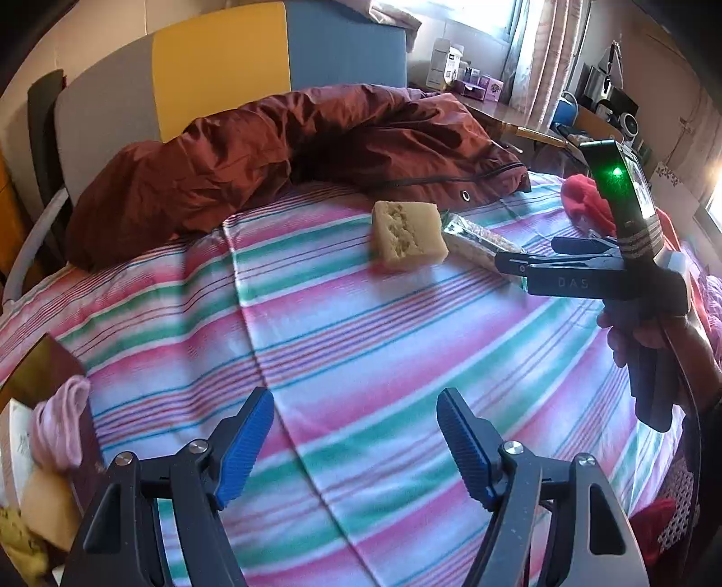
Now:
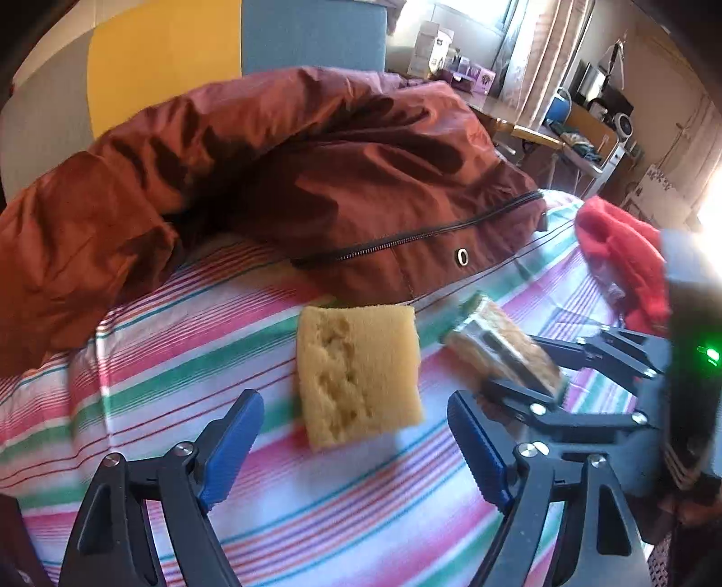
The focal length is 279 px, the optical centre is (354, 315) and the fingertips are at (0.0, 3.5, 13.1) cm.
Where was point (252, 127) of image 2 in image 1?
[341, 114]
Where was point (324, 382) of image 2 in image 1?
[391, 229]
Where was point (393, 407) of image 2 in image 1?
[430, 243]
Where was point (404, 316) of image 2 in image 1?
[433, 207]
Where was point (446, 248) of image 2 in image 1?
[454, 189]
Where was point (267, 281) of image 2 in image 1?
[346, 202]
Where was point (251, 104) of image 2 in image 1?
[340, 102]
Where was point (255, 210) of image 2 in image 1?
[338, 162]
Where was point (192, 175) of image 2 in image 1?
[304, 138]
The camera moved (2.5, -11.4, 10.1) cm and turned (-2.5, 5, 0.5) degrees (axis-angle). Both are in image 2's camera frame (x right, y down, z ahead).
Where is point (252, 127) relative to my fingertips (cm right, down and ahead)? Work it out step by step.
In image 1: (341, 114)
Lens distortion: too large to triangulate
Depth by eye ≈ 13.3 cm
Right of the camera ≈ -6.2 cm
Down from the camera ≈ -11.5 cm
From the fingertips = (right, down, depth) − fingertips = (-6.2, -11.5, 13.3) − (0.0, 3.5, 13.1) = (-6.2, -15.0, 0.2) cm
If I closed now, would that point be between the fingertips? no
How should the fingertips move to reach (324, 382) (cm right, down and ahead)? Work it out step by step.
In image 1: (391, 229)
Lens distortion: small
With the camera's turn undone = (391, 229) rotated by (2.5, -5, -0.5) degrees = (366, 216)
Parallax in y = 216 − 382 = -166 px
Pixels from centre = 216 − 315 = -99 px
Depth = (focal length × move down − pixels from centre × move ahead) ÷ parallax = (279 × (-11.4) − (-99) × 10.1) ÷ (-166) = (-3180.6 − (-999.9)) ÷ (-166) = -2180.7 ÷ (-166) = 13.1 cm
Right of the camera = (x − centre x) × depth ÷ focal length = (324 − 354) × 13.1 ÷ 279 = -1.4 cm
Down from the camera = (y − centre y) × depth ÷ focal length = (382 − 315) × 13.1 ÷ 279 = 3.1 cm
From the fingertips = (right, down, depth) − fingertips = (-1.4, 3.1, 13.1) − (0.0, 3.5, 13.1) = (-1.4, -0.4, 0.0) cm
If I closed now, would that point be between the fingertips? yes
